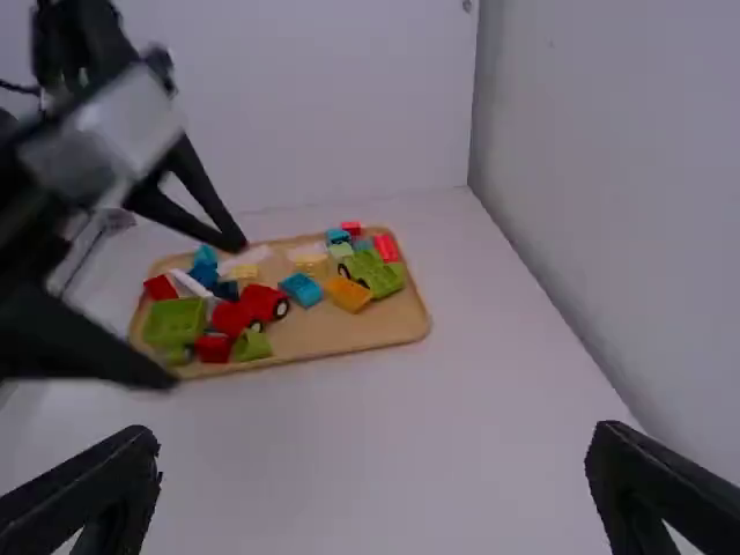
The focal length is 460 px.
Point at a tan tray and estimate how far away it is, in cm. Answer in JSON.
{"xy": [317, 332], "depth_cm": 57.1}
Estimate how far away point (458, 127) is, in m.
0.81
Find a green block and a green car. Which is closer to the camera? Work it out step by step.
Green block: at (176, 320), depth ≈ 55.8 cm
Green car: at (365, 268), depth ≈ 63.4 cm
Comparison: 55.8 < 63.4
Answer: green block
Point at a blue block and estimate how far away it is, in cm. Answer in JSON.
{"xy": [298, 286], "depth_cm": 61.4}
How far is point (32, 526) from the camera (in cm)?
6.3
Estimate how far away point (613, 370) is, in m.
0.52
